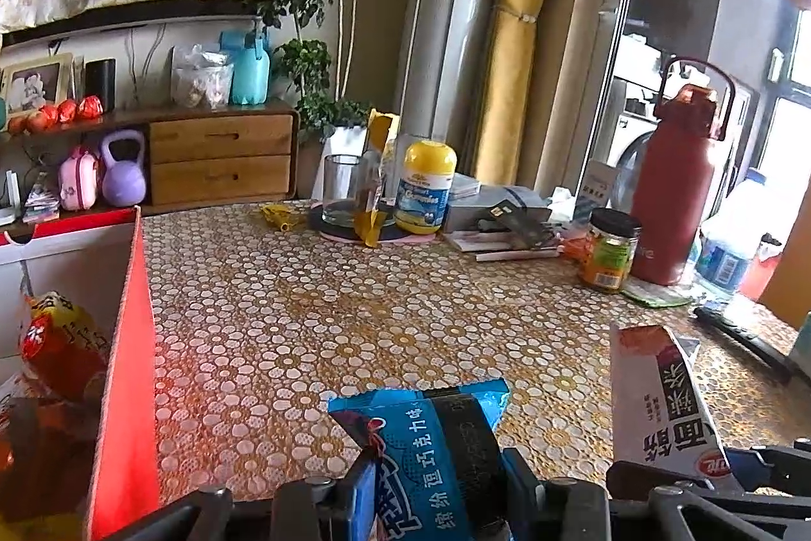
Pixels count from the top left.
If a tracker's offset is estimated x minus true x (rightward positive), and it put the estimate on the black remote when the truth was the yellow bottle at x=429, y=162, is the offset positive or negative?

positive

Is a left pan the correct fix for the black remote being off-centre?

no

If pixel rows were numbered from the bottom of the photo upward, which of the black remote or the yellow bottle at x=429, y=162 would sit on a lower-numbered row?

the black remote

If both were identical tools, which would look smaller to this wrist camera, the blue packet at x=440, y=490 or the yellow bottle at x=429, y=162?

the yellow bottle

If the screen darkens row by row starting at the bottom, which of the black remote or the blue packet at x=440, y=490 goes dark first?

the blue packet

Does the blue packet at x=440, y=490 fall short of being as close to the camera as the black remote?

no

